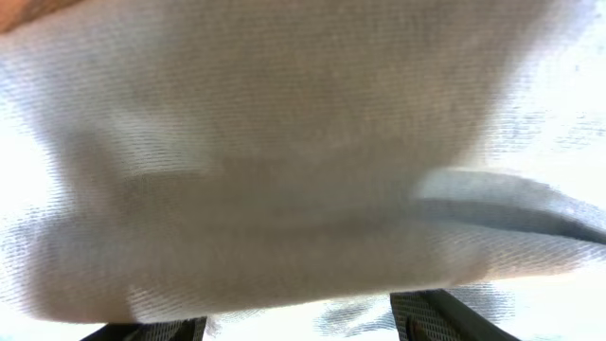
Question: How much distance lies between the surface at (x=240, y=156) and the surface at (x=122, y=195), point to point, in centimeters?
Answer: 3.0

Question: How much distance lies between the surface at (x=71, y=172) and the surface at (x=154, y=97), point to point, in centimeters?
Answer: 2.8

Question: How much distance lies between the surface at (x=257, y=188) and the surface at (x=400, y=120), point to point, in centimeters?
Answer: 3.6

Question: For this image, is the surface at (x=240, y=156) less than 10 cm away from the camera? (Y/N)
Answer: Y

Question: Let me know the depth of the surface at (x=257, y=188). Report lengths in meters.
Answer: 0.073

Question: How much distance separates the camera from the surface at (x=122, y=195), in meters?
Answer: 0.073

